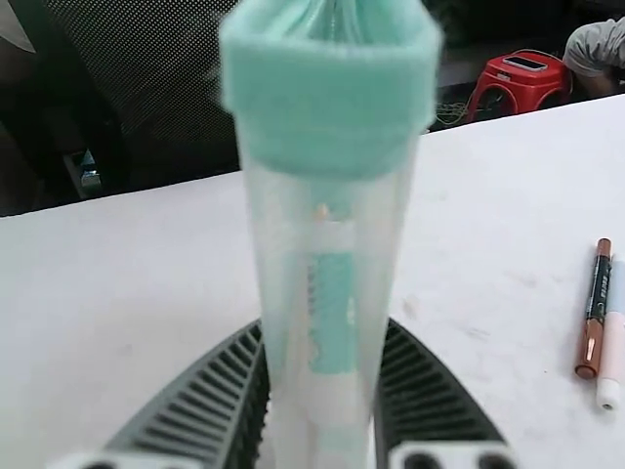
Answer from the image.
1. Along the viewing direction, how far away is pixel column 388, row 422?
9.1 cm.
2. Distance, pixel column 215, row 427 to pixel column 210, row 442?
My estimate is 0.4 cm.
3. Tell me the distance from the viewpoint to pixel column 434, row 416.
The camera is 8.9 cm from pixel column 434, row 416.
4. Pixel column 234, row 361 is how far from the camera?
It's about 10.8 cm away.
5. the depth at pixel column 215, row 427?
Roughly 8.9 cm from the viewpoint.
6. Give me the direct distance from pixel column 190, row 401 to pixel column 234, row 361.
It comes to 1.5 cm.
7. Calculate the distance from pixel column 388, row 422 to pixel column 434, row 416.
The distance is about 0.9 cm.
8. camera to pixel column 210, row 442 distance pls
8.5 cm.
